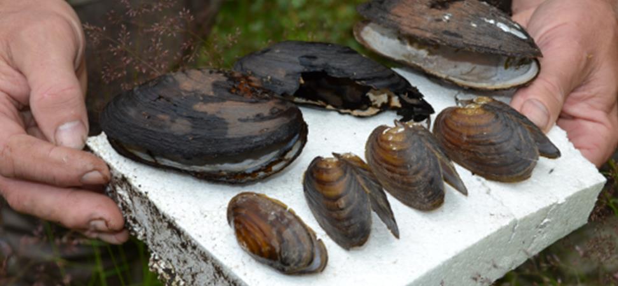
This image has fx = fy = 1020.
<question>3.6 cm wide hole, the open mussel shell located at <205, 127> pass or not
(Y/N)</question>
<answer>N</answer>
<question>From the camera, how far is the open mussel shell located at <205, 127> (centimeters)?</question>
<answer>54.0 cm</answer>
<question>how long is the open mussel shell located at <205, 127>
[centimeters]</question>
<answer>11.0 cm</answer>
